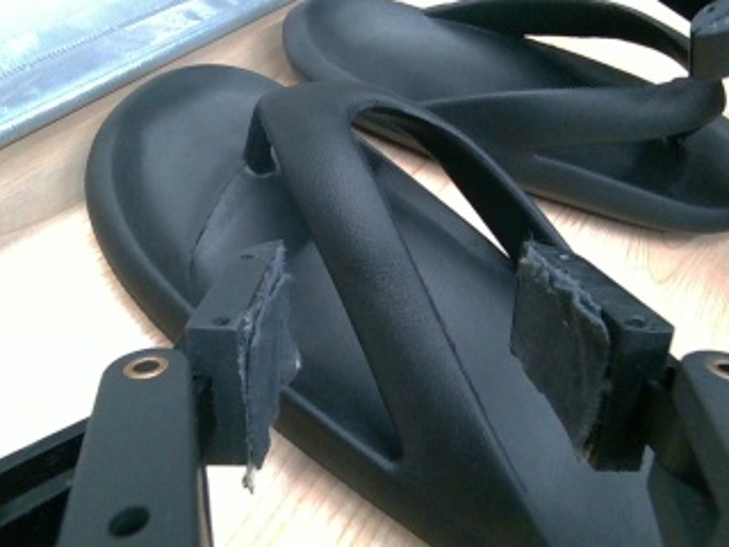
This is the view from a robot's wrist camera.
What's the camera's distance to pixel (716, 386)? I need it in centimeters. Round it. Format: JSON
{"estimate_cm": 7}

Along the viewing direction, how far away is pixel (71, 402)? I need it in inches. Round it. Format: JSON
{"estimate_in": 6}

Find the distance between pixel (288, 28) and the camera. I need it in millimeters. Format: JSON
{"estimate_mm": 248}

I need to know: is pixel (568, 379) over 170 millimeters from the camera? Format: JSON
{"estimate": false}

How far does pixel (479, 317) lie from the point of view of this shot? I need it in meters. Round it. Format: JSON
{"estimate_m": 0.18}

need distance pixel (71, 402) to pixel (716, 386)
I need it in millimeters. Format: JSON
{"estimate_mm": 162}

